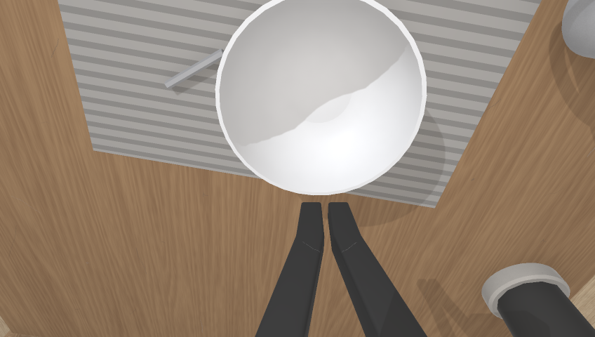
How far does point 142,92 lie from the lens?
0.871ft

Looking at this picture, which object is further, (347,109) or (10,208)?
(10,208)

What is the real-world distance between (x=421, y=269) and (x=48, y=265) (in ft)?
1.70

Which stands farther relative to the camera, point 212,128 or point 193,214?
point 193,214

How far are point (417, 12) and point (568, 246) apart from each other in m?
0.32

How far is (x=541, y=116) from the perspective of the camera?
25.3 cm

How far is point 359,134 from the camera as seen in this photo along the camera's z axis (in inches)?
10.03

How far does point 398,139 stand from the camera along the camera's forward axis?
8.80 inches

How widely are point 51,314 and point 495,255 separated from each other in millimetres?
677

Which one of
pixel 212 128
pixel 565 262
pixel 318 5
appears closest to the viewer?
pixel 318 5

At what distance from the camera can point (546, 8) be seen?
0.695 ft

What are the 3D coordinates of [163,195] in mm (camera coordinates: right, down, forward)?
(-155, 31, 326)

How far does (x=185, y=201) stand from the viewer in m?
0.33

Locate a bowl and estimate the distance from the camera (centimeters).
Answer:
(321, 93), 25.1 centimeters

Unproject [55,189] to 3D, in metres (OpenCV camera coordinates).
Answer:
(-0.286, 0.025, 0.332)

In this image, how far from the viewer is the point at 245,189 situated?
1.032 feet

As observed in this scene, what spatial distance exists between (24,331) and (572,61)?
852 mm

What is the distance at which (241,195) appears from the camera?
1.046 feet
